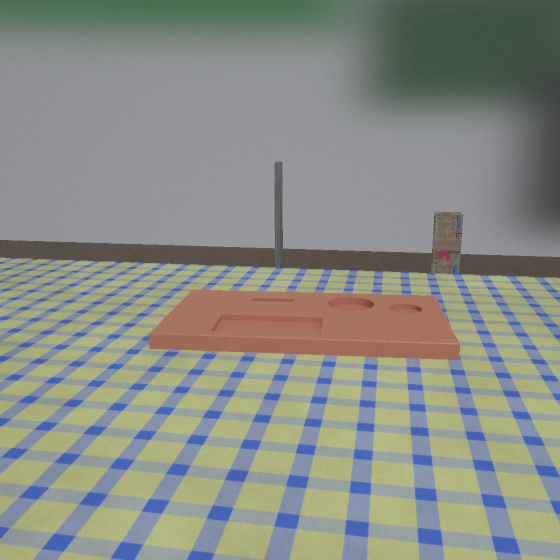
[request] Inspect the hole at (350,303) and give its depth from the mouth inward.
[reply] 5 millimeters
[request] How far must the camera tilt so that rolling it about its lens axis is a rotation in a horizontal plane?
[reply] 76 deg
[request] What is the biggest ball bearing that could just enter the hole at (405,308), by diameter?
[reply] 20 millimeters
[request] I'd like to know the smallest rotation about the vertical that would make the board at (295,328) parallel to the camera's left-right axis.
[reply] 6 deg
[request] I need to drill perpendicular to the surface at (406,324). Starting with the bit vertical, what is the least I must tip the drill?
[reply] 0 deg
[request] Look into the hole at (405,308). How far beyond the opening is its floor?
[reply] 3 millimeters
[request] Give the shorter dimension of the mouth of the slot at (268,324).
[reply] 30 millimeters
